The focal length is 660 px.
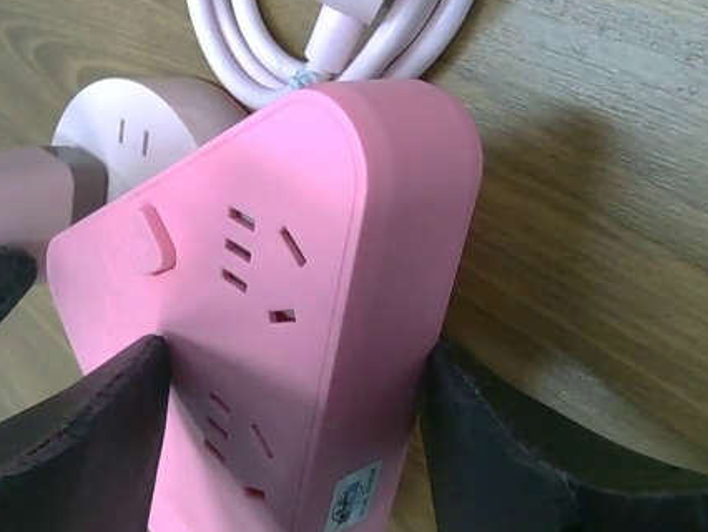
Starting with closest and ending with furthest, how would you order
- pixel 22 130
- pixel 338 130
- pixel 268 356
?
pixel 338 130 → pixel 268 356 → pixel 22 130

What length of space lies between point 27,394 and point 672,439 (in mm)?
294

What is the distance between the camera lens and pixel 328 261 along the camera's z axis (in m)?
0.105

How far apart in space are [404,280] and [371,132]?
2.7 centimetres

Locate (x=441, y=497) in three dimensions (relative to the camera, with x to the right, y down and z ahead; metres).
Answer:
(0.016, 0.042, 0.120)

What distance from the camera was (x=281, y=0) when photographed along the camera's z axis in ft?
0.608

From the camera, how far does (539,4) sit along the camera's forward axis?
0.146 meters

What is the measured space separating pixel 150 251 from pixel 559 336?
9.7 centimetres

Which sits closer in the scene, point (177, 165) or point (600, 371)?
point (177, 165)

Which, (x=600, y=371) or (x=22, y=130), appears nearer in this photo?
(x=600, y=371)

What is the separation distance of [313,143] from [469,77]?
0.070m

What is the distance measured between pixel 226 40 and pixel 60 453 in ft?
0.479

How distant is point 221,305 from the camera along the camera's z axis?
0.424ft

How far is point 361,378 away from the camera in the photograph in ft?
0.382

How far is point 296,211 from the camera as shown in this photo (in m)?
0.108

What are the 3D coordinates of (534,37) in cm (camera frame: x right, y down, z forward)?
(4.0, -5.1, 14.8)

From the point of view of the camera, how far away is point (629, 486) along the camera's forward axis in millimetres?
65

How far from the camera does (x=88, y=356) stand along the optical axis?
18.3 cm

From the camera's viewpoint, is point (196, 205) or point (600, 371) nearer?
point (196, 205)

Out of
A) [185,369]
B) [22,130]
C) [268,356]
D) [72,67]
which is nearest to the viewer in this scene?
[268,356]

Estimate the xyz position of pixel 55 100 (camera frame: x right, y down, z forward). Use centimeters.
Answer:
(-12.2, -6.7, 26.0)

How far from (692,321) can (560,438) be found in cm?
7.1

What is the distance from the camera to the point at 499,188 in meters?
0.160
